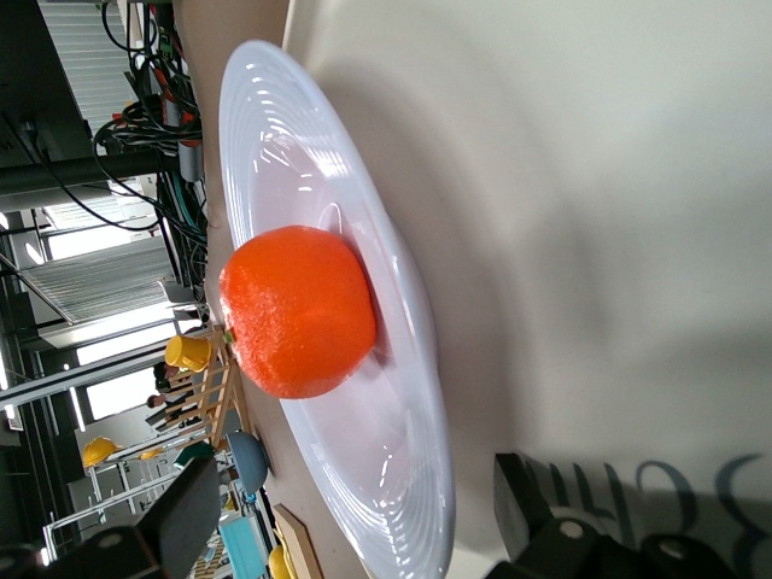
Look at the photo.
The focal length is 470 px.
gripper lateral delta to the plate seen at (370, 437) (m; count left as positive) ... -0.003
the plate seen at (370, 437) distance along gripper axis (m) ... 0.057
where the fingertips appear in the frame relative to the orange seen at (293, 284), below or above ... below
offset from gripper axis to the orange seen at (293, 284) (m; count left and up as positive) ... [0.025, 0.061]
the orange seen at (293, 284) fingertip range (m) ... 0.069
